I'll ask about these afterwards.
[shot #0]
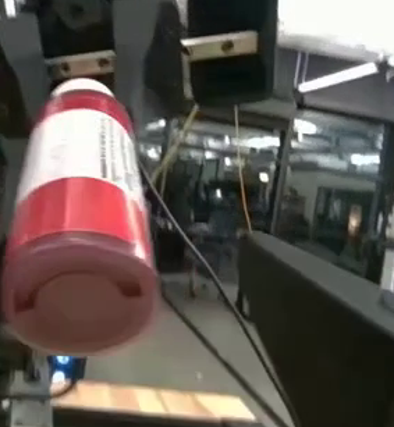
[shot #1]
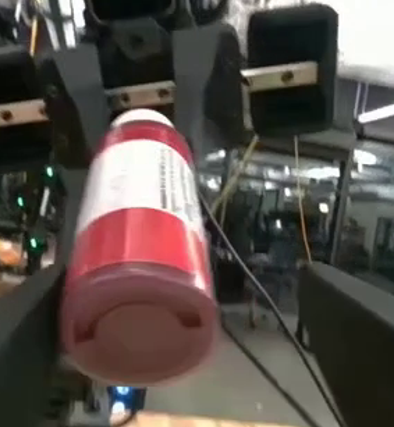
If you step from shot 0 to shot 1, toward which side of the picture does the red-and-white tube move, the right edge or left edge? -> Right edge.
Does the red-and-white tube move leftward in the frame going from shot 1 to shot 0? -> Yes.
